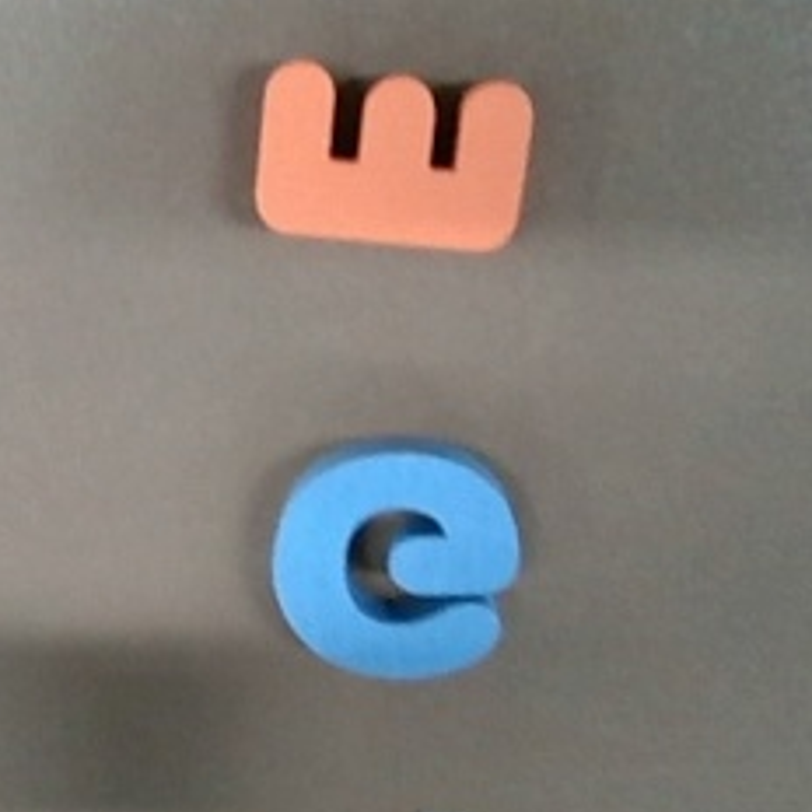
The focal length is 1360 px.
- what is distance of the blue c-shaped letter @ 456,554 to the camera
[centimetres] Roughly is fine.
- I'd estimate 18cm.
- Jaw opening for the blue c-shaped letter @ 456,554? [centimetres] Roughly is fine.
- Something like 3cm.
